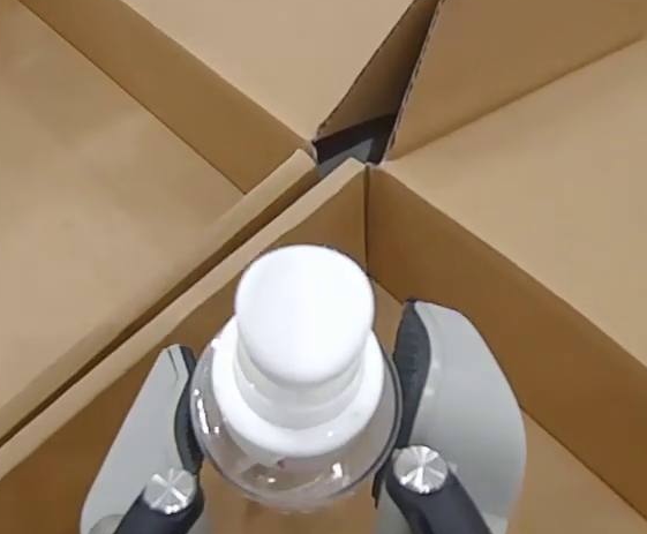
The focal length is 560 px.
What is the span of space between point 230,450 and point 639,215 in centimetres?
16.2

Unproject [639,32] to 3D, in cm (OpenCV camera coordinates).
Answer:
(15.4, -11.6, 28.4)

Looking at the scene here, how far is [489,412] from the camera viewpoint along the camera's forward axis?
0.320 feet

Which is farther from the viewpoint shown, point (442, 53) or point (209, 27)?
point (209, 27)

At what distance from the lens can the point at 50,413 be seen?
0.16 meters

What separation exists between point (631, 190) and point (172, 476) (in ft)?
0.60

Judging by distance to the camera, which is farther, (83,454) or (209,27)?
(209,27)

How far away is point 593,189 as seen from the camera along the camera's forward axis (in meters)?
0.19

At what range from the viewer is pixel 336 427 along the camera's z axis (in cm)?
8.7

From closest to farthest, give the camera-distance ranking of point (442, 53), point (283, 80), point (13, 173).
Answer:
point (442, 53) < point (283, 80) < point (13, 173)

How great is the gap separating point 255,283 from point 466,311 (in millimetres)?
131

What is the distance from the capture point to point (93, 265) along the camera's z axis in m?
0.26

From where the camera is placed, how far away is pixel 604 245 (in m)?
0.17

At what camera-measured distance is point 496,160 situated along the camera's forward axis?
0.20 metres

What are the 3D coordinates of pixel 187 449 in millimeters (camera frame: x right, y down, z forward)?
(-25, 32, 94)

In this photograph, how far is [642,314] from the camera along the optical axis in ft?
0.51

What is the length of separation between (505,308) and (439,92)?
73 millimetres

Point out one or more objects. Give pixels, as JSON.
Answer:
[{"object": "clear white-capped bulb", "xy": [294, 329]}]
